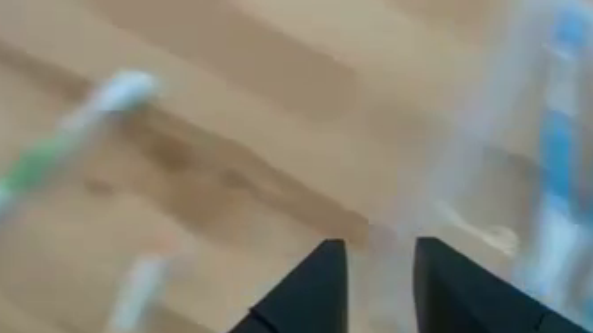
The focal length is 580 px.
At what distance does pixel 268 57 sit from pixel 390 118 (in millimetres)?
83

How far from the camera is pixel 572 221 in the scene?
30.7 cm

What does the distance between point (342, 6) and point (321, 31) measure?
0.066 feet

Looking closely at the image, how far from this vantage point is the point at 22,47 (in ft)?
1.237

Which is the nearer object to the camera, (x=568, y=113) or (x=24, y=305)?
(x=568, y=113)

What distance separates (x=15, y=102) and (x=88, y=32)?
2.46 inches

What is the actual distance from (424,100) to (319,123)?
0.208ft

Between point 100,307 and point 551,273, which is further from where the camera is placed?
point 100,307

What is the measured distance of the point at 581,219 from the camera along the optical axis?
30.7 centimetres

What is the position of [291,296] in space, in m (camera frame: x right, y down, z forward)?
(-0.001, 0.018, 0.080)

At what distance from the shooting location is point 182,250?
34.6 centimetres

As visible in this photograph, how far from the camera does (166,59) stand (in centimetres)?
36.3

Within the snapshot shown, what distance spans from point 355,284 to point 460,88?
0.129m

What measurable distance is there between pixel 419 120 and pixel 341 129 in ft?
0.152

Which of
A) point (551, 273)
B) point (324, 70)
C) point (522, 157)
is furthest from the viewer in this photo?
point (324, 70)

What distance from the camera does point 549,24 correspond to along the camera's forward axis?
1.085ft

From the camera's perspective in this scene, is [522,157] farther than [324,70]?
No

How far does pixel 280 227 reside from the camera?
1.117 ft

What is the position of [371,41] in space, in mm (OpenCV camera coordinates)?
(45, -75, 347)

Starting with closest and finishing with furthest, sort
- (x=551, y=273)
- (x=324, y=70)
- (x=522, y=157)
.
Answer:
(x=551, y=273) → (x=522, y=157) → (x=324, y=70)

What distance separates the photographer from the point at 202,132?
13.94 inches

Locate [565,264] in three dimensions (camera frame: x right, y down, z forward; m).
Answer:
(0.145, 0.053, 0.302)

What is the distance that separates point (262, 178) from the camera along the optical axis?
345 mm
